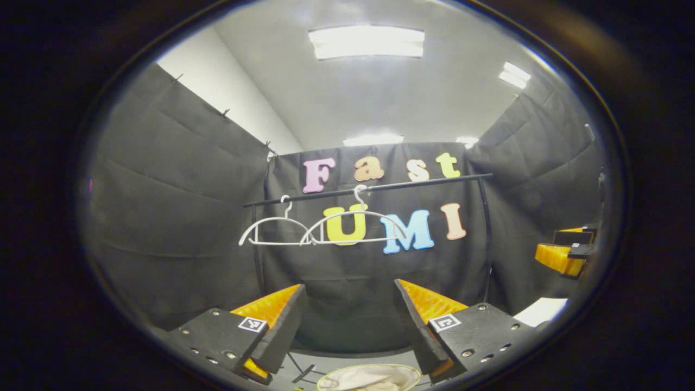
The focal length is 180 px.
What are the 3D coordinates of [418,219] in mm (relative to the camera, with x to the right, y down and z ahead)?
(494, 173, 1109)

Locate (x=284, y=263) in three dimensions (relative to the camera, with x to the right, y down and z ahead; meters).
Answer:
(-0.440, 0.525, 1.086)

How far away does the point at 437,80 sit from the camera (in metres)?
1.50

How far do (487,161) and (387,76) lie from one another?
5.228 ft

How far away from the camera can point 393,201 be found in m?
1.21

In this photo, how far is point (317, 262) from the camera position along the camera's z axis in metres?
1.09

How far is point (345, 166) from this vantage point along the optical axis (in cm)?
140.8

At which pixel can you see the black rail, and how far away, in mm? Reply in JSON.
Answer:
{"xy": [370, 188], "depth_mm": 577}

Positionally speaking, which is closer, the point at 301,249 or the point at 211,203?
the point at 211,203

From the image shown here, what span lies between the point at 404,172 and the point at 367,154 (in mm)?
356

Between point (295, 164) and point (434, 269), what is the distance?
1446 millimetres

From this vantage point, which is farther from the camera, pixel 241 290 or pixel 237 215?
pixel 237 215

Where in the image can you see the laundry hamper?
[370, 371]

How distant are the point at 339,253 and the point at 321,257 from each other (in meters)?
0.13

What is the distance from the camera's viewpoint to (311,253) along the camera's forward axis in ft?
3.66

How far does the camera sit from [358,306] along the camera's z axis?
37.54 inches

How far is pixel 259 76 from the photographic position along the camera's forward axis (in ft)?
4.71

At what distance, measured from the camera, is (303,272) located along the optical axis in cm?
105.6

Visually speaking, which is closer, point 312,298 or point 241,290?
point 241,290
